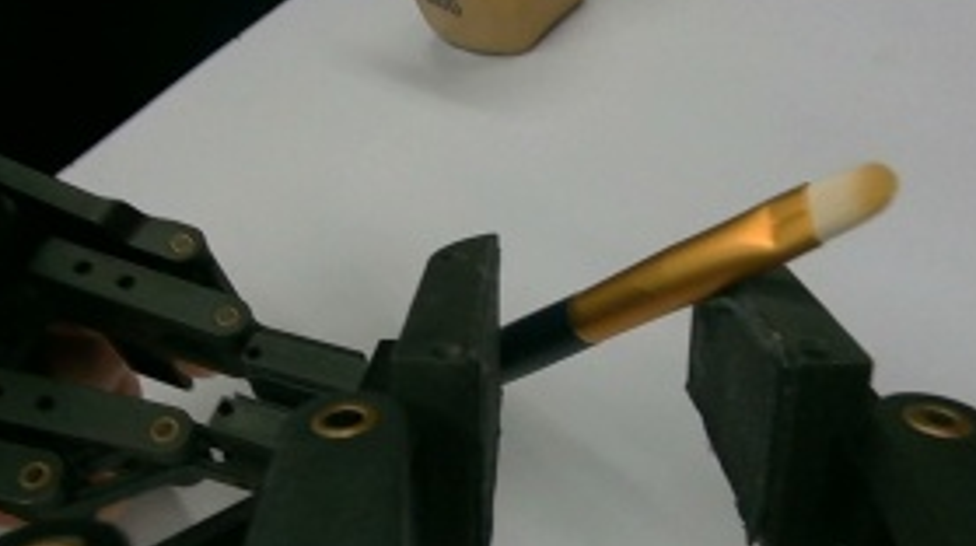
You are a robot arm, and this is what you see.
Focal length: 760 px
Prompt: Is it true that the gold ferrule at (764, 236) is anywhere but the right half of the image?
Response: No.

Prompt: Suppose a toy car drives from the gold ferrule straight to the photo's left side. Does it have to cross the middle of the photo?
Response: Yes.

Prompt: To drag the slim dark paintbrush away from the centre of the photo, which way should it be pulled, left or right?
Response: Right.

